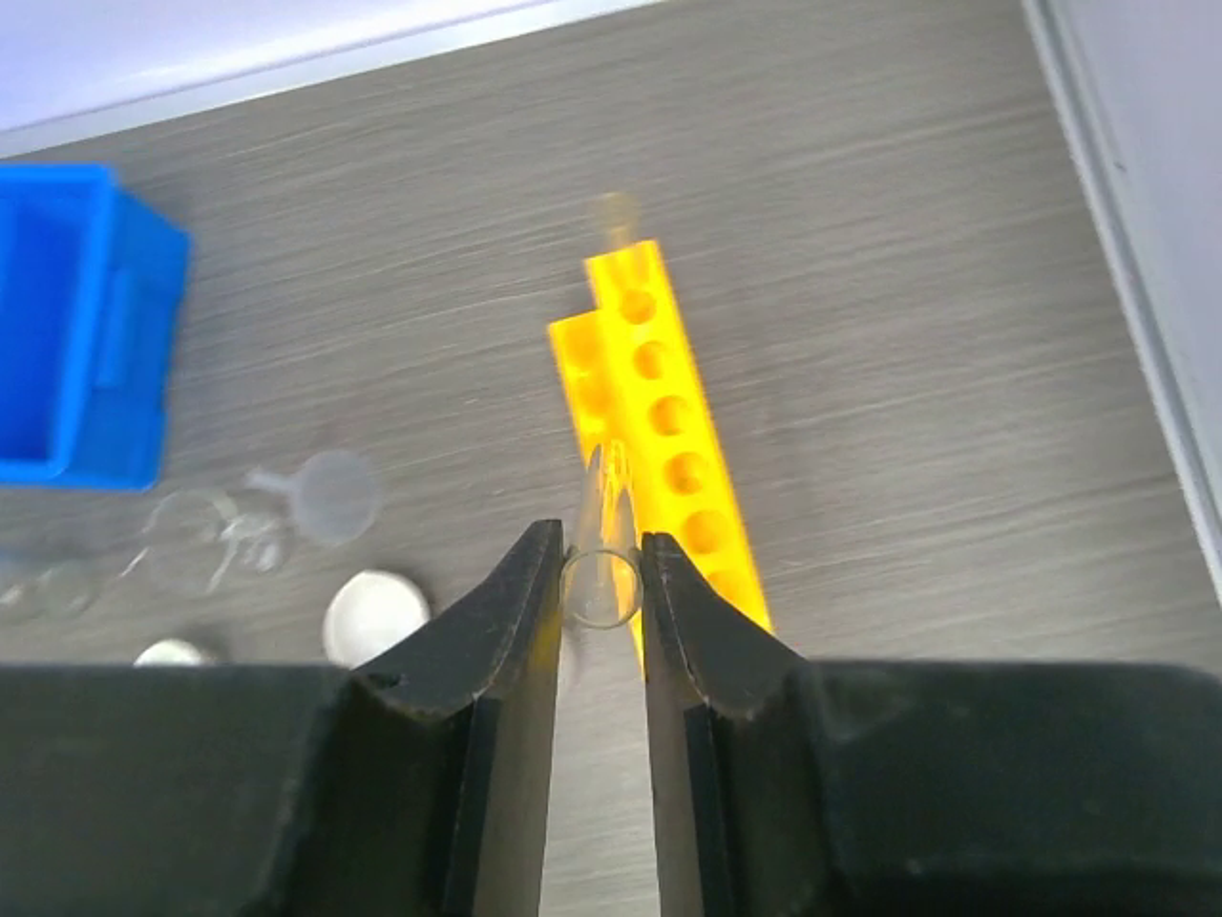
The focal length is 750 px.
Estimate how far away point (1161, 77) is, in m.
0.455
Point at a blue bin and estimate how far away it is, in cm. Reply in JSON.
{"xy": [90, 262], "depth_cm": 44.7}
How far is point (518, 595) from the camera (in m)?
0.104
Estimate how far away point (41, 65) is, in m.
0.532
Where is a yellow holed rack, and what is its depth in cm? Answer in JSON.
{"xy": [625, 362], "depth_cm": 40.2}
